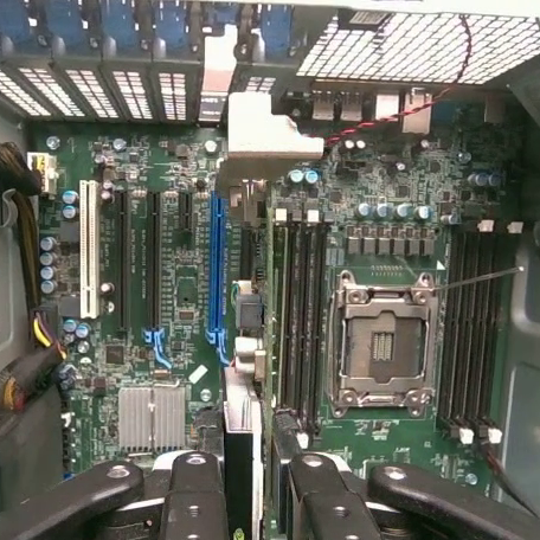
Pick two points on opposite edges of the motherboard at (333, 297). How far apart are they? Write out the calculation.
Real span ≈ 31.7 cm
Edge pixels: (44, 297), (507, 297)
Span in the image = 507 - 44 = 463 px
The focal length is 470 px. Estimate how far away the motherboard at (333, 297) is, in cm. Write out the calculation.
Depth = focal length × real span / span in the image = 470 × 31.7 / 463 = 32.2 cm
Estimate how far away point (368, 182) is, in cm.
30.9
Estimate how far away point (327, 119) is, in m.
0.289
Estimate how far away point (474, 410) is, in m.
0.329
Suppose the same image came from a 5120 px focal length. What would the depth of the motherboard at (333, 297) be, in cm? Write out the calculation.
Depth = focal length × real span / span in the image = 5120 × 31.7 / 463 = 350.5 cm
